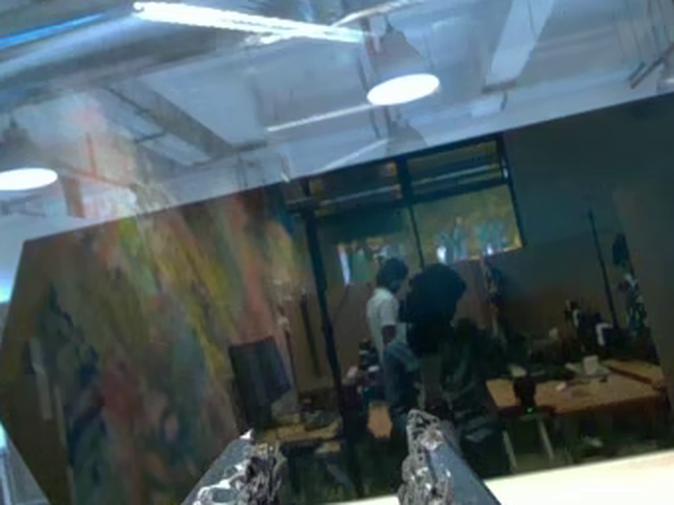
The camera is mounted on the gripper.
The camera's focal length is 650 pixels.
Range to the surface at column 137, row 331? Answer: 0.911 meters.
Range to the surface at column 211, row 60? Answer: 0.906 meters.
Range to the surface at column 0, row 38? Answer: 0.935 meters.
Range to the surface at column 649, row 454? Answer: 0.805 meters.
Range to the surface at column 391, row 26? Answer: 0.877 meters.
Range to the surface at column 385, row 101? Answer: 0.877 meters.
